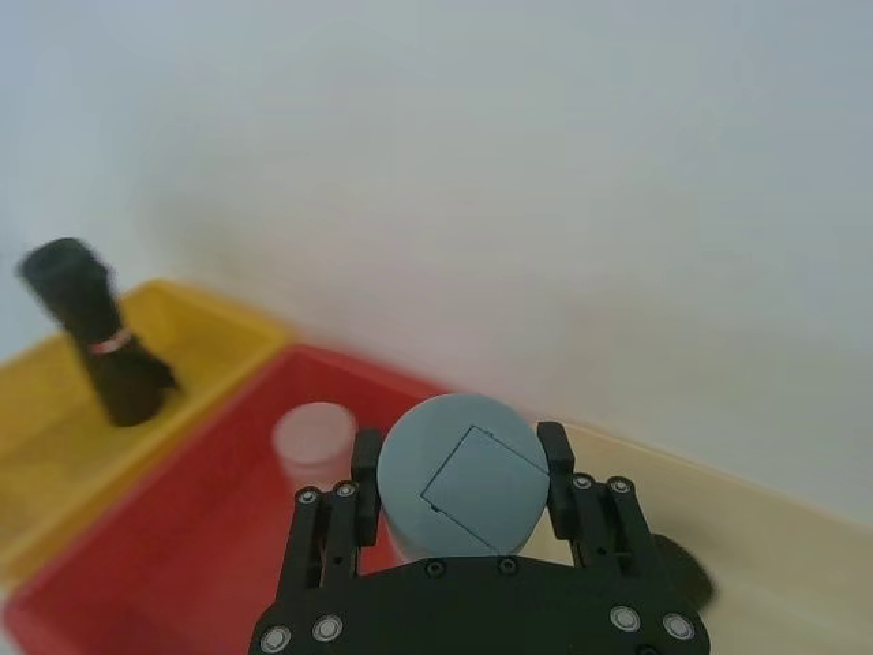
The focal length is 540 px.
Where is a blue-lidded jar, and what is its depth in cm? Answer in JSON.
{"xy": [461, 470], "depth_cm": 14.3}
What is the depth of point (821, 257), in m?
0.222
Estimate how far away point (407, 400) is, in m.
0.391
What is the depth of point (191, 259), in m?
0.504
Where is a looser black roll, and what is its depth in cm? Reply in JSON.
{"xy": [104, 348], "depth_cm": 40.0}
